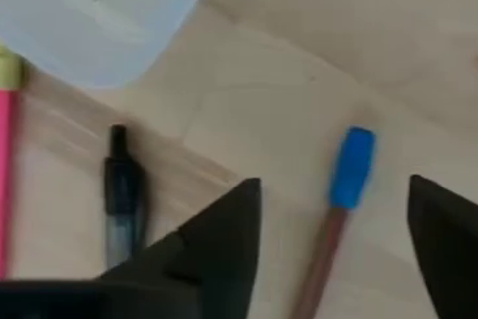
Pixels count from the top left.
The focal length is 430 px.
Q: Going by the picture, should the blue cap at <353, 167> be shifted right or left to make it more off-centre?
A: Right
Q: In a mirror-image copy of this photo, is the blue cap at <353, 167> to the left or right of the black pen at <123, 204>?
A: Left
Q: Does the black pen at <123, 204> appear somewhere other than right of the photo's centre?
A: Yes
